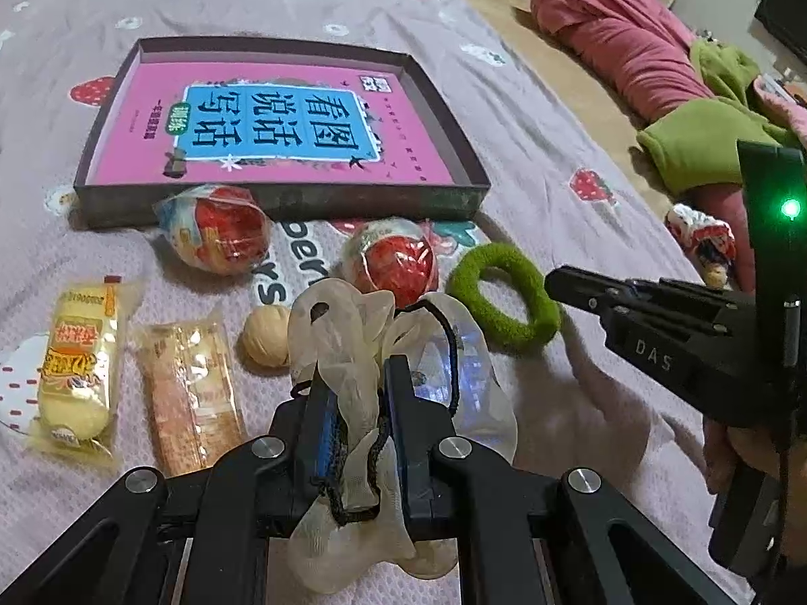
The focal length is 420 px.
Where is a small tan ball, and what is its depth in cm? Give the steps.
Pixel: (265, 325)
Opposite edges: (264, 366), (265, 305)
Span in the image = sqrt((265 - 264)^2 + (366 - 305)^2) = 61 px
True span ≈ 3.1 cm
Distance = focal length * true span / span in the image = 420 * 3.1 / 61 = 21.3 cm
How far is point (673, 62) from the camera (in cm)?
58.3
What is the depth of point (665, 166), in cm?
47.4
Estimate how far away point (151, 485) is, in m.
0.063
